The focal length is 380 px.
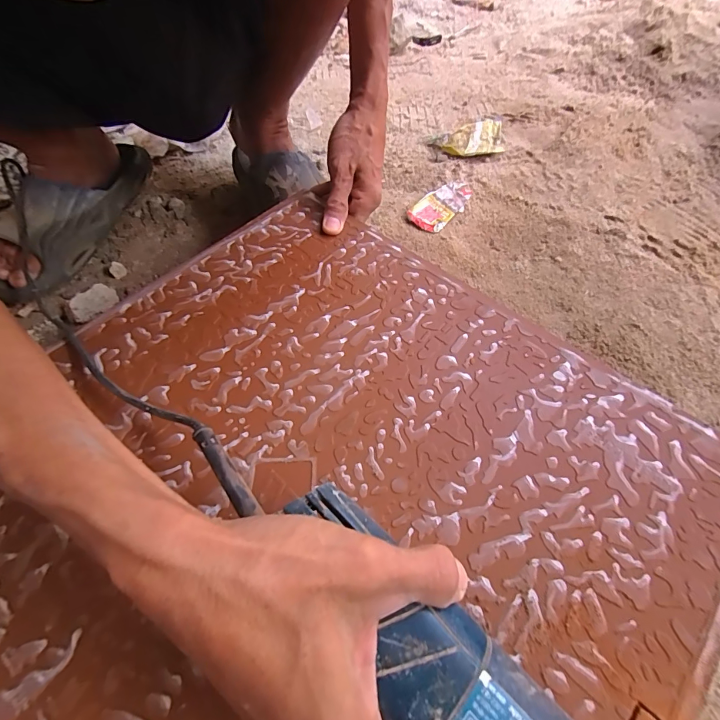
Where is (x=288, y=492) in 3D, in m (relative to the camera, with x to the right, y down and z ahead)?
(-0.050, 0.093, 0.264)

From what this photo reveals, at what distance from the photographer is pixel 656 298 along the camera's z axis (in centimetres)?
43.5

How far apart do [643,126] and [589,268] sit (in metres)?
0.41

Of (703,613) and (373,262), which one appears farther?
(373,262)

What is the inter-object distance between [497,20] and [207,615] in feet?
5.35

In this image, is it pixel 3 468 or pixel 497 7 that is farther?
pixel 497 7

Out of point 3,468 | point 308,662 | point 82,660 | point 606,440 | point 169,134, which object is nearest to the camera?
point 308,662

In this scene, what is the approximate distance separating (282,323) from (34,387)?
0.18m

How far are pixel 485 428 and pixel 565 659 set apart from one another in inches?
5.48

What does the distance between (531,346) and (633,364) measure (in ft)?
0.49

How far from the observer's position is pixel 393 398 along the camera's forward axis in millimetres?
301

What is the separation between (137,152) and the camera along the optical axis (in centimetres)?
58.6

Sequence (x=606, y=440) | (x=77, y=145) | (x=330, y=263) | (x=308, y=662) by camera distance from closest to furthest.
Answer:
(x=308, y=662), (x=606, y=440), (x=330, y=263), (x=77, y=145)

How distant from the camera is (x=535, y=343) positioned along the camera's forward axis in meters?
0.33

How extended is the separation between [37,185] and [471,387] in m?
0.59

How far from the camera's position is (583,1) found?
4.117 feet

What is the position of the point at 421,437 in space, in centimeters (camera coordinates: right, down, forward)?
(4.6, 5.9, 28.3)

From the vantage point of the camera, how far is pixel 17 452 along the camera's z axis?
0.17 metres

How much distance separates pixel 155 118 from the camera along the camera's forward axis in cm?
41.3

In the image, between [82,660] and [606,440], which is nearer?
[82,660]

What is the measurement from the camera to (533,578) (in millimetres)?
232

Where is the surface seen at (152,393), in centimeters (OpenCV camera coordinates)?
(-16.9, 2.8, 30.7)

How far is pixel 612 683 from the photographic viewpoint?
0.20 metres
